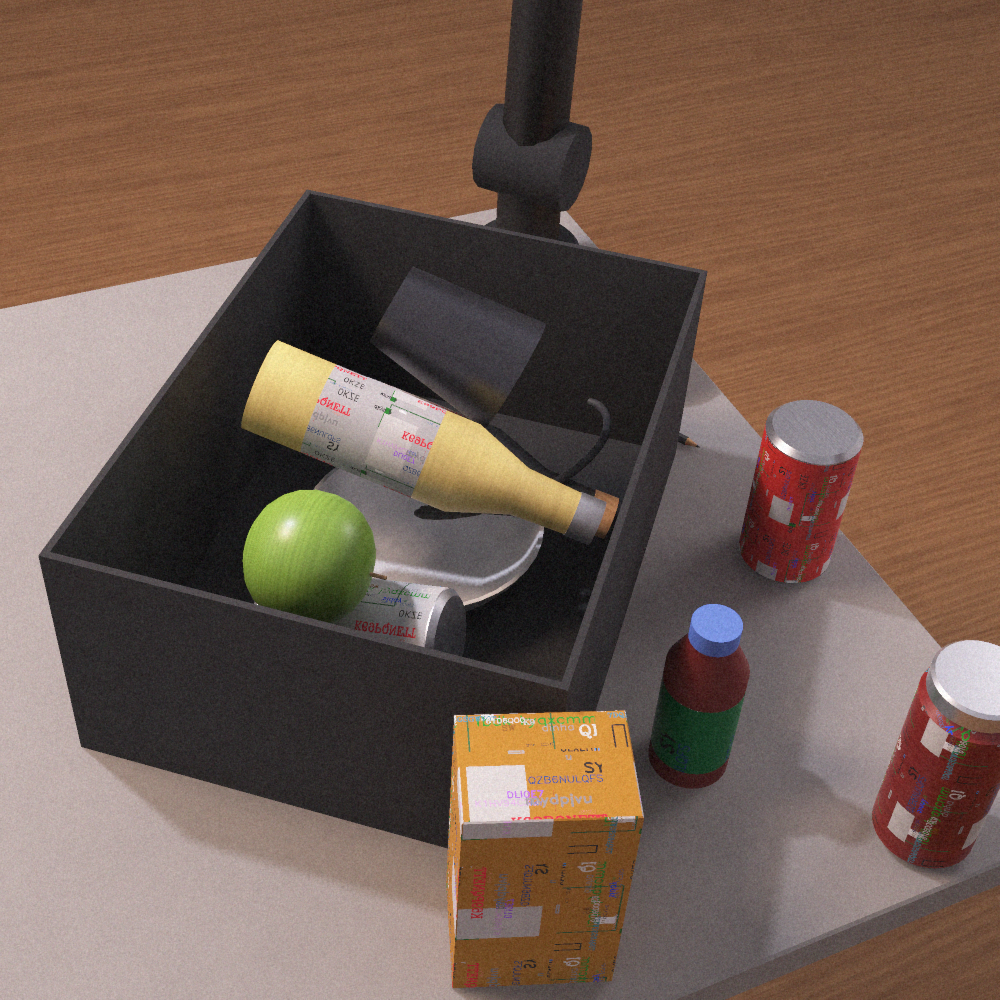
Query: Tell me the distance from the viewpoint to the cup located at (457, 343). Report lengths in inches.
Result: Somewhere near 38.3 inches.
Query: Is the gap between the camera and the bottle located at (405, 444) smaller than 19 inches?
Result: no
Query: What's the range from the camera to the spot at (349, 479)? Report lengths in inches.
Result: I'd say 42.6 inches.
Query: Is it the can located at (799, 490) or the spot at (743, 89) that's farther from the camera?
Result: The spot at (743, 89) is deeper.
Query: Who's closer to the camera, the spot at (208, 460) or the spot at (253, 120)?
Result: Looks like the spot at (208, 460).
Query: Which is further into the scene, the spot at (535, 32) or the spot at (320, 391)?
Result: The spot at (535, 32), by depth.
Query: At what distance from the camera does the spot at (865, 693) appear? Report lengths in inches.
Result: 39.8 inches, roughly.
